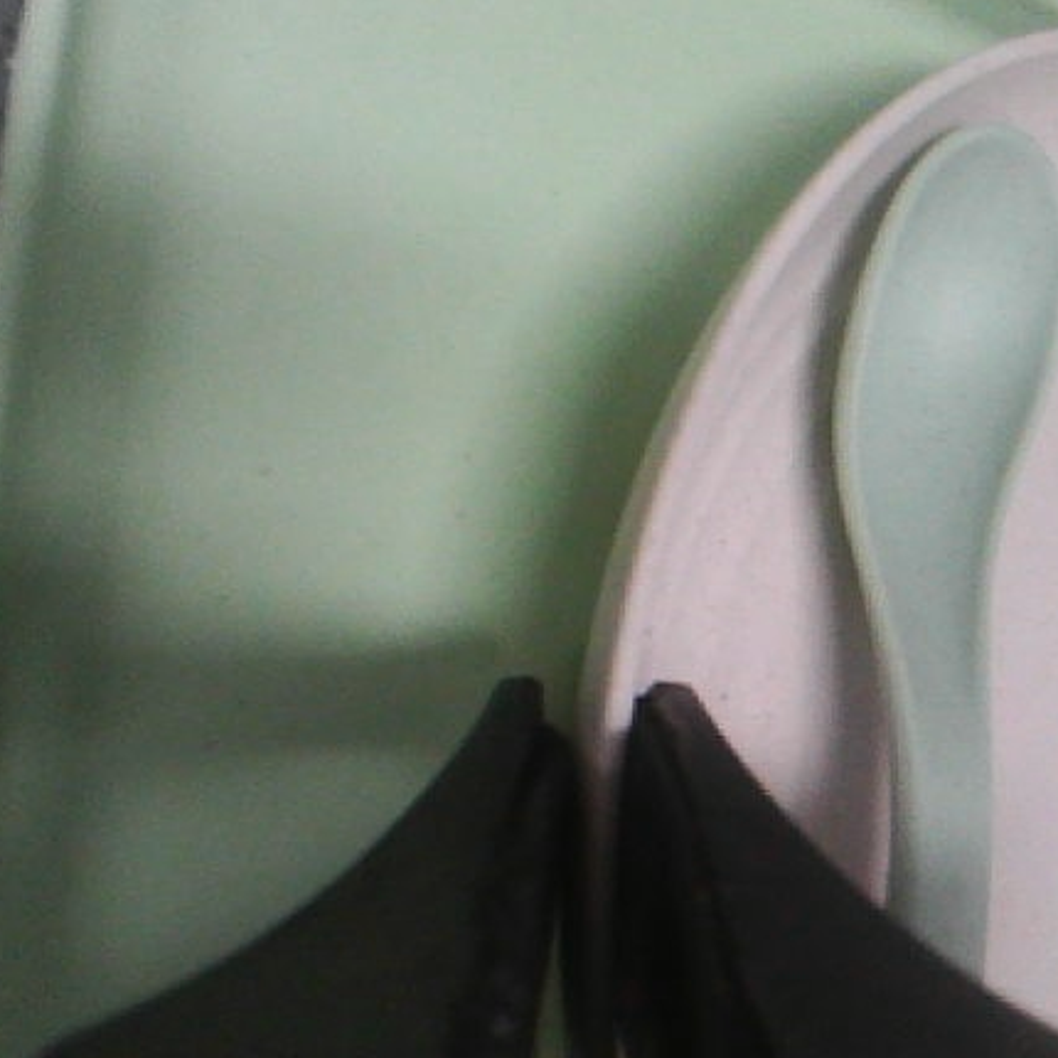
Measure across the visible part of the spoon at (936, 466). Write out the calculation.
True size ≈ 9.3 cm
Endpoints: (893, 804), (980, 125)
Size in pixels = √((980 - 893)² + (804 - 125)²) = 685 px
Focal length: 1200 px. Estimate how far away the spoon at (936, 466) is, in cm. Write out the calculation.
Distance = focal length · true size / size in pixels = 1200 · 9.3 / 685 = 16.3 cm
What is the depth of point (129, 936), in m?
0.111
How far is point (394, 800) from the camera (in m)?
0.127
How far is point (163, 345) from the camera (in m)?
0.119
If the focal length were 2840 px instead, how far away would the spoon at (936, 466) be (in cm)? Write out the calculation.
Distance = focal length · true size / size in pixels = 2840 · 9.3 / 685 = 38.6 cm
